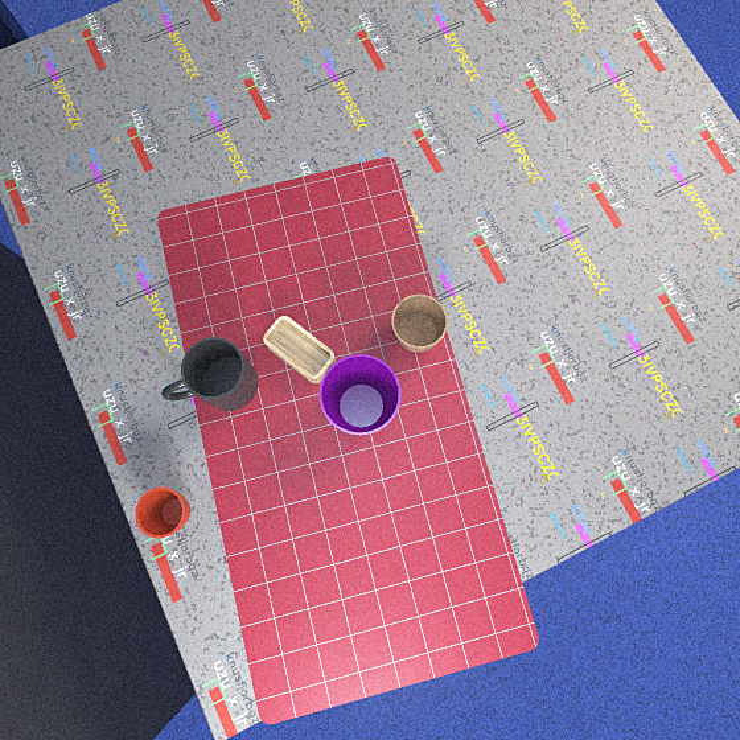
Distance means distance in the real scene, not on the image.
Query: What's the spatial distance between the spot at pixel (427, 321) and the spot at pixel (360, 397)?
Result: around 5.3 in
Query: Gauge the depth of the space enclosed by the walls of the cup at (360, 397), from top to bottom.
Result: around 3.3 in
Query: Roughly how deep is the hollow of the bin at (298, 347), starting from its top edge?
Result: around 0.9 in
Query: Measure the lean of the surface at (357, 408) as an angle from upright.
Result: around 90°
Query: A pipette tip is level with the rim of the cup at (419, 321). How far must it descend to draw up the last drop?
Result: around 1.9 in
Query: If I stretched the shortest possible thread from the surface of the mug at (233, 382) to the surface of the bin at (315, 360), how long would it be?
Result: around 1.2 in
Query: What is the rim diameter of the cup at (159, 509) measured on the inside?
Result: around 2.0 in
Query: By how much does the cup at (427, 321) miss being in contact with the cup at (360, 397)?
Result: around 1.9 in
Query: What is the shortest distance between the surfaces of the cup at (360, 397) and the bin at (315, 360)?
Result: around 1.0 in
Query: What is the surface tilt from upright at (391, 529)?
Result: around 90°
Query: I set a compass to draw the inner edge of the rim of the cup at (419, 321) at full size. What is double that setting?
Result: around 2.5 in
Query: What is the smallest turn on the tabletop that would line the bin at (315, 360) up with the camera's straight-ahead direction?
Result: around 51°
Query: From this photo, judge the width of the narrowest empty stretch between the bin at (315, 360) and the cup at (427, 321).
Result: around 3.1 in
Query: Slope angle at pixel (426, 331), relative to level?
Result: around 0°
